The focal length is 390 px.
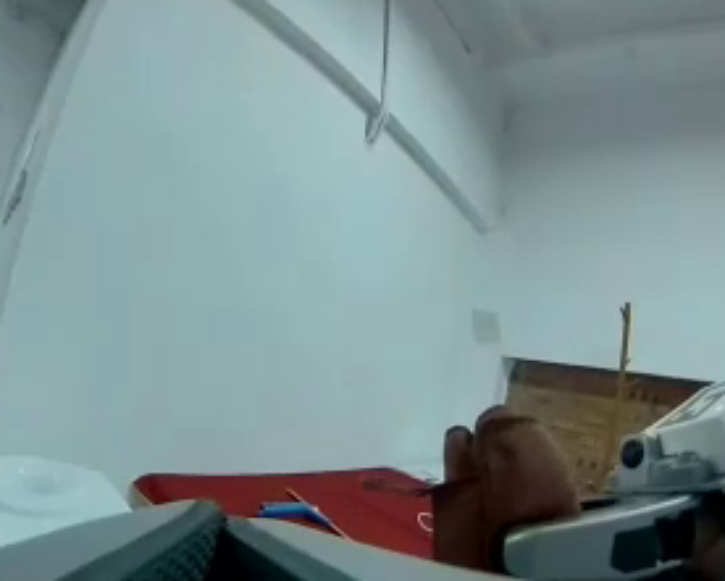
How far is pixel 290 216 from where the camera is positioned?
1183mm

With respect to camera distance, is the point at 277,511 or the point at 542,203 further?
the point at 542,203

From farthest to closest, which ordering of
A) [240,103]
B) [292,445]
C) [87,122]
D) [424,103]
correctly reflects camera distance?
1. [424,103]
2. [292,445]
3. [240,103]
4. [87,122]

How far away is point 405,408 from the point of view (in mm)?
1777

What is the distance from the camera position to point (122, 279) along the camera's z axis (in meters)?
0.751

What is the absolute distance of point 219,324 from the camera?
38.15 inches

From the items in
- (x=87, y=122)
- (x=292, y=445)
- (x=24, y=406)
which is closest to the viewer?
(x=24, y=406)

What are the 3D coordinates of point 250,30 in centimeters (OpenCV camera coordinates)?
(-28.0, -79.1, 107.0)

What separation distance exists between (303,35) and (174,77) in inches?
20.11

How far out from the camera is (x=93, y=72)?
690 millimetres

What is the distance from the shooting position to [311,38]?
1.204 meters

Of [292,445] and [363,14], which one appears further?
[363,14]

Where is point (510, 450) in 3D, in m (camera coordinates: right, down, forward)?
(0.077, 0.076, 0.195)

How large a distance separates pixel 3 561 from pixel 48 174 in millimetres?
842

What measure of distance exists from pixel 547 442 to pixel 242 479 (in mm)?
982

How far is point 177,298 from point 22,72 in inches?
97.64

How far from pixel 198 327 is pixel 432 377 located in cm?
133.1

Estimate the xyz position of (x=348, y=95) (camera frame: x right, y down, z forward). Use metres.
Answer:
(-0.023, -0.714, 1.442)

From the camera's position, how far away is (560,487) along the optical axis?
0.609 ft

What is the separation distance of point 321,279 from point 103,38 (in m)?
0.920

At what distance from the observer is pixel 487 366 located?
7.726 ft

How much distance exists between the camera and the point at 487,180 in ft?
7.914

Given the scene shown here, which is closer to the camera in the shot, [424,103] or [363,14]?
[363,14]
